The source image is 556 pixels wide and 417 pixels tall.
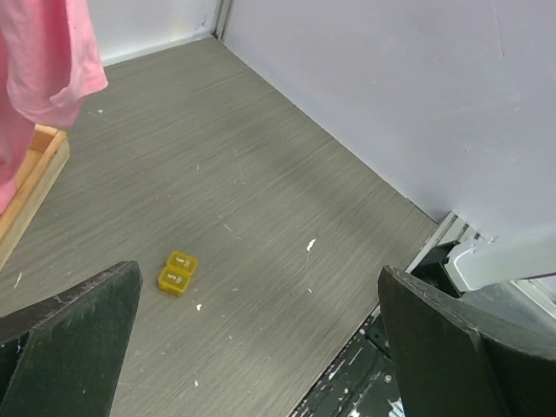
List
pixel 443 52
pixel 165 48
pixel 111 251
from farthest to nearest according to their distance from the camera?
pixel 165 48 → pixel 443 52 → pixel 111 251

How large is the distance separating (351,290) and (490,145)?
39.6cm

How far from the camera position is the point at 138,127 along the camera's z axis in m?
0.76

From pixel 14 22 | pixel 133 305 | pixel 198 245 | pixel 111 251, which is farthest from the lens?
pixel 198 245

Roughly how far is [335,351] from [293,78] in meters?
0.65

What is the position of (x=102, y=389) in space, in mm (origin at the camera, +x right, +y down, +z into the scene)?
(-50, 51, 111)

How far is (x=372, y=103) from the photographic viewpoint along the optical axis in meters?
0.90

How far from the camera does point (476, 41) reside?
73.0 cm

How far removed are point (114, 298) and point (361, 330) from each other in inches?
23.02

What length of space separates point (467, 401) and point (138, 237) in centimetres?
59.1

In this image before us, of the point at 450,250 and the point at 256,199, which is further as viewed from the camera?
the point at 256,199

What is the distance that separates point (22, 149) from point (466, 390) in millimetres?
561

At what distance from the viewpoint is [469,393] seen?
0.08 metres

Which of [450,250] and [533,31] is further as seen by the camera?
[533,31]

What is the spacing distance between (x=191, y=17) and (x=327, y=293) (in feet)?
2.37

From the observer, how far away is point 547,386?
0.06 metres

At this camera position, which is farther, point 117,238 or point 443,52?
point 443,52

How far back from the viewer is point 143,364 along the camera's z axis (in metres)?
0.51

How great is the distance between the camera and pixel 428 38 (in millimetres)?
776

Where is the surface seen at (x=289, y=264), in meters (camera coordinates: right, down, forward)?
(0.019, 0.094, 0.683)

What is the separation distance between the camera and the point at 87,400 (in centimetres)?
10.1

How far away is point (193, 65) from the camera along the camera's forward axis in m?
0.93

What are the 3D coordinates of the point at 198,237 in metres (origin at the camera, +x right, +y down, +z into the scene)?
(-0.128, 0.047, 0.655)
